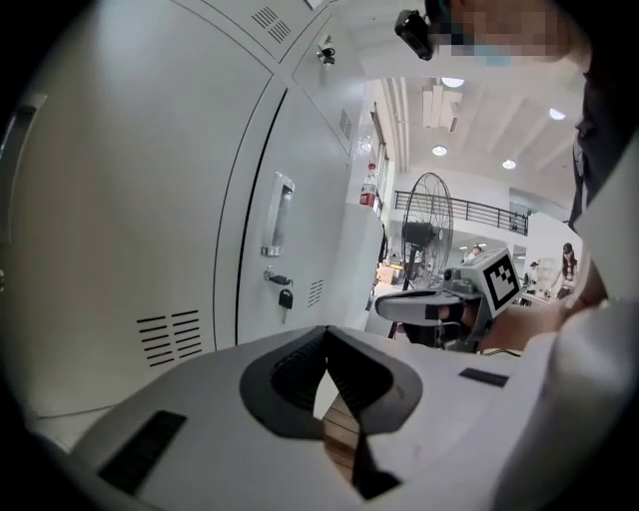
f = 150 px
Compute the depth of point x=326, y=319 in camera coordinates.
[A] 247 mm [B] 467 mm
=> B
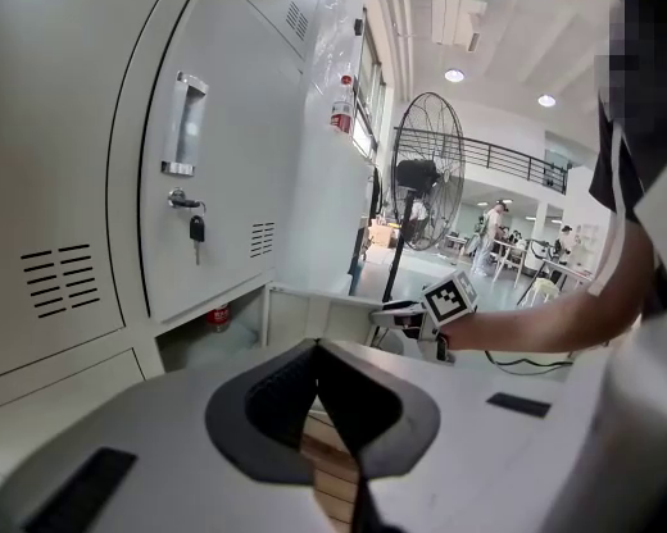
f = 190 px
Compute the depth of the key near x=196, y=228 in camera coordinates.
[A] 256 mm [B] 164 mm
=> B
